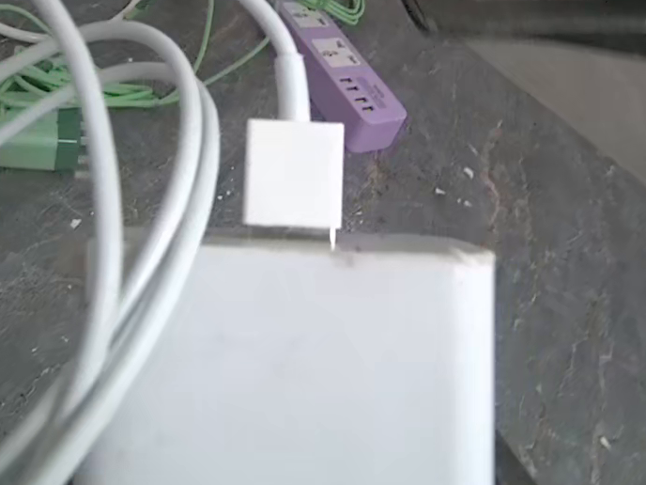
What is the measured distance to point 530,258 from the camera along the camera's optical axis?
1.638 ft

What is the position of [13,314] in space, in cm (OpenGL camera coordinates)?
(-15.3, -3.1, -31.3)

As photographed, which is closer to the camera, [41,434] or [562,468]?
[41,434]

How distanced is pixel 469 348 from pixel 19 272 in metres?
0.305

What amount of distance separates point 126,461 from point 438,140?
1.656 feet

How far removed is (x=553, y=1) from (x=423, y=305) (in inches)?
4.60

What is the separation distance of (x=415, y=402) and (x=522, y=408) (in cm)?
36.1

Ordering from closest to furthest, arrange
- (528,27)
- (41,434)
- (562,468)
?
1. (41,434)
2. (528,27)
3. (562,468)

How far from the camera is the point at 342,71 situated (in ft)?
1.636

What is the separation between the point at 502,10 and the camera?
0.515 feet

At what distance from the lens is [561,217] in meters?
0.552

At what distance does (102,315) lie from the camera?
0.073m

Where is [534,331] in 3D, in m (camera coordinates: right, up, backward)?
(0.142, -0.050, -0.455)

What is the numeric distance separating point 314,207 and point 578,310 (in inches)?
17.57

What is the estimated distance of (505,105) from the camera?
0.634 meters

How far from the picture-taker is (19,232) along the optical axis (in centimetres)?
33.8

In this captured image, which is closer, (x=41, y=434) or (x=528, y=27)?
(x=41, y=434)

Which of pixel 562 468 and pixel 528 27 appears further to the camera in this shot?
pixel 562 468

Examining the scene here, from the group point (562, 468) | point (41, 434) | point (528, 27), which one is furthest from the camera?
point (562, 468)

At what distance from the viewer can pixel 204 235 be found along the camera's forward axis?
7.6 centimetres

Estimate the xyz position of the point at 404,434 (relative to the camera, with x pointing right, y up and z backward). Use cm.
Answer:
(0.9, -1.8, -7.4)

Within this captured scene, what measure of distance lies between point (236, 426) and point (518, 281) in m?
0.434

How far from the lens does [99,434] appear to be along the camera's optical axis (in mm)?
72
